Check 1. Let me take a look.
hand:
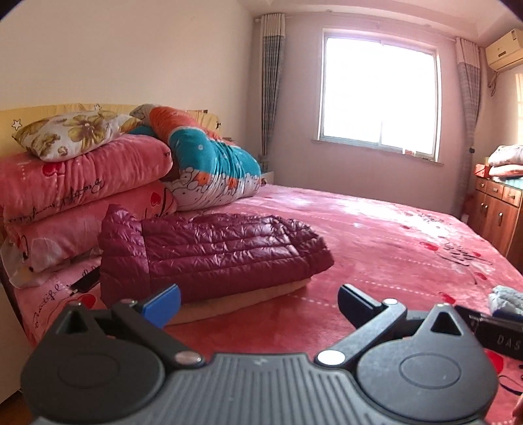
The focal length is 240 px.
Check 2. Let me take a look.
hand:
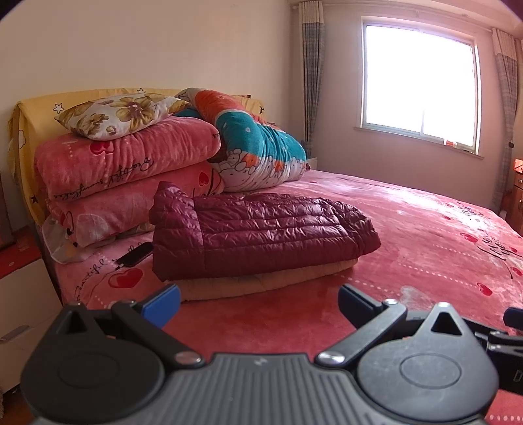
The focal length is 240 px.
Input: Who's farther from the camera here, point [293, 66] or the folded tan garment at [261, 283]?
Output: point [293, 66]
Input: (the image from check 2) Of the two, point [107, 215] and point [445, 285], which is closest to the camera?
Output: point [445, 285]
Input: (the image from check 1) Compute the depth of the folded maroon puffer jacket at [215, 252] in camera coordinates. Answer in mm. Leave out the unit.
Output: 462
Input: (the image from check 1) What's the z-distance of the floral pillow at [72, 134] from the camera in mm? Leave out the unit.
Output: 468
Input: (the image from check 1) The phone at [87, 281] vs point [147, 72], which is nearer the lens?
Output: phone at [87, 281]
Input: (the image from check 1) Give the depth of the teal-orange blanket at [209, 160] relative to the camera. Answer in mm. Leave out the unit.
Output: 935
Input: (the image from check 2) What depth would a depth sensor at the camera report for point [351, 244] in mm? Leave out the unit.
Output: 499
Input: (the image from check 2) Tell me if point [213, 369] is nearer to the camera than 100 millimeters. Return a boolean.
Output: true
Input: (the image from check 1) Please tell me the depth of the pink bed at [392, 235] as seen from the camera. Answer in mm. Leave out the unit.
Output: 876
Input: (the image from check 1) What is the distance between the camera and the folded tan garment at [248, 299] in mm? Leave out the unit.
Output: 489
